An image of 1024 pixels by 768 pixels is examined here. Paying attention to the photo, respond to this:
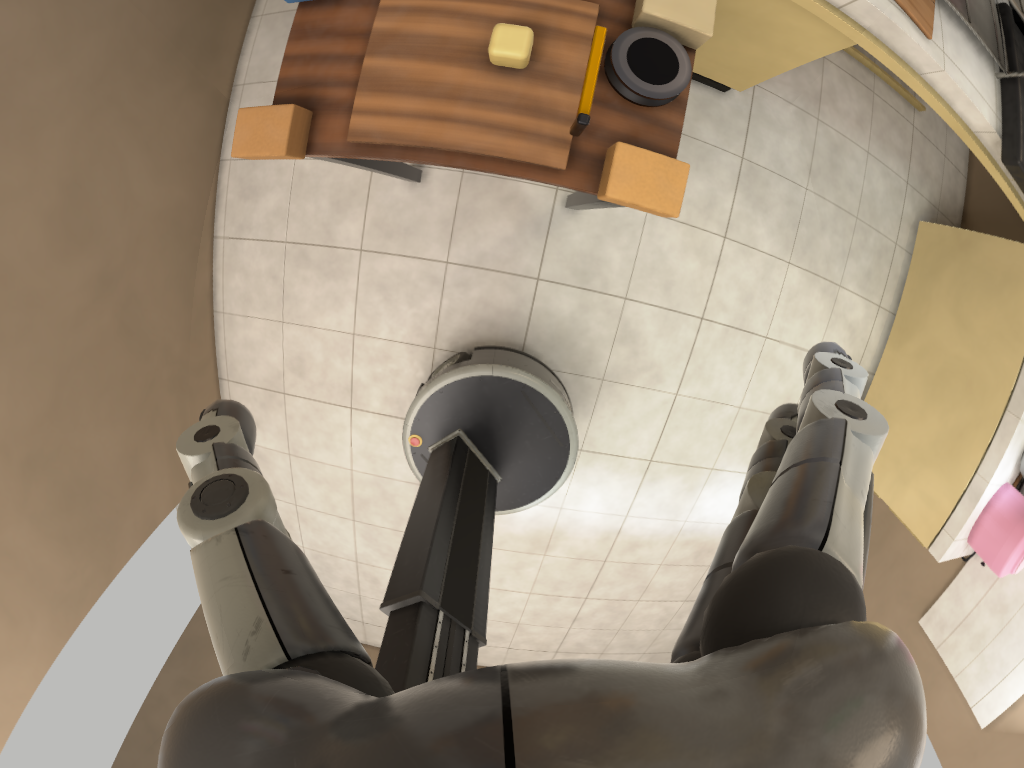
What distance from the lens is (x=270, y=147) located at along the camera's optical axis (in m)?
0.421

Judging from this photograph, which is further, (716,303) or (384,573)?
(384,573)

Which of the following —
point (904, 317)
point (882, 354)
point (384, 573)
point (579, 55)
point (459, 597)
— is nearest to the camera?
point (579, 55)

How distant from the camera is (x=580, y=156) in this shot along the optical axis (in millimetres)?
485

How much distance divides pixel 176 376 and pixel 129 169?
32.29 inches

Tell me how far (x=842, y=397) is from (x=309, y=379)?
173.1 cm

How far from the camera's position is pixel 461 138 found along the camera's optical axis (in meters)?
0.462

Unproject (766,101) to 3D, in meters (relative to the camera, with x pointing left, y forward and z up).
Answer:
(-0.951, 1.071, 1.056)

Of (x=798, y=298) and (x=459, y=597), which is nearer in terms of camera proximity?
(x=459, y=597)

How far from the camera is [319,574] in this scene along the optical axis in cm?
204.4

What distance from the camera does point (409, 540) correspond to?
0.930 meters

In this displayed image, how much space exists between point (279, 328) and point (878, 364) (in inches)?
108.72

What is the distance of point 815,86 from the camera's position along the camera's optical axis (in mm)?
1009

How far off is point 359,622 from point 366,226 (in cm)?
234.0

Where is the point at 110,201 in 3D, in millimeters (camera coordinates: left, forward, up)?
(1200, 716, 545)

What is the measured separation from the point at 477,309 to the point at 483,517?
28.00 inches

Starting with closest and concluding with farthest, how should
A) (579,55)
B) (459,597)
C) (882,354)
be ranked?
(579,55) < (459,597) < (882,354)

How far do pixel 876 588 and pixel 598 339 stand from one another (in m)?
2.165

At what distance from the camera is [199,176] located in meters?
1.095

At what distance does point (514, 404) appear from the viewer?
1.286m

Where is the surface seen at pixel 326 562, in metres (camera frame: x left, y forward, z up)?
(1.040, 1.994, -1.000)

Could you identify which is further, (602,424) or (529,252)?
(602,424)

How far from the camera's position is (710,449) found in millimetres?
1653
